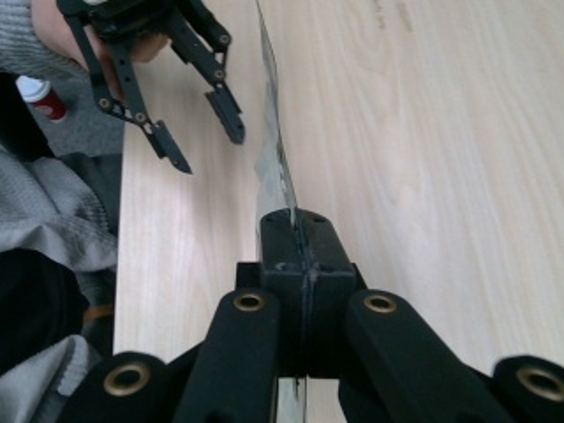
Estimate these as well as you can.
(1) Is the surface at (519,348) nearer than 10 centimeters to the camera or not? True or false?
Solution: False
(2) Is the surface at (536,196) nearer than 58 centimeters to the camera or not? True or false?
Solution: True
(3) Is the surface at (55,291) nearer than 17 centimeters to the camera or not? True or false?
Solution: False
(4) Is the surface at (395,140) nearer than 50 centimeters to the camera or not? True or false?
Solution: True
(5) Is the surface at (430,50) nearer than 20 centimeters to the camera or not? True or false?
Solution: False
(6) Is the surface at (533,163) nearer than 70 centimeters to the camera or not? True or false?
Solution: True
